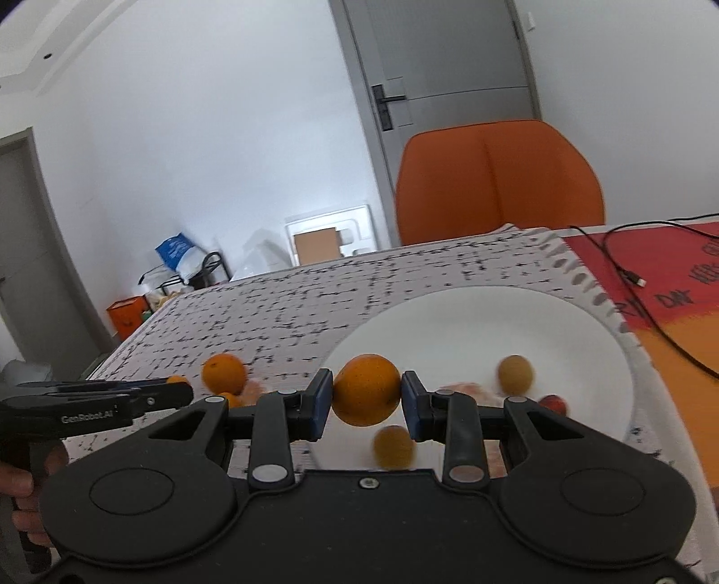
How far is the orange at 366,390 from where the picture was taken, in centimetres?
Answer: ~12.5 centimetres.
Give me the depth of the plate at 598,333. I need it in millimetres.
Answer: ~188 millimetres.
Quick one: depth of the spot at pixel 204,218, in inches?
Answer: ~70.8 inches.
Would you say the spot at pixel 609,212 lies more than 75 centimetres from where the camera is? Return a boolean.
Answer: True
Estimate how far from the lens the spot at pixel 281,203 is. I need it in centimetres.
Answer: ~171.8 centimetres.
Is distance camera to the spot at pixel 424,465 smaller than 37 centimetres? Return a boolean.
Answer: True
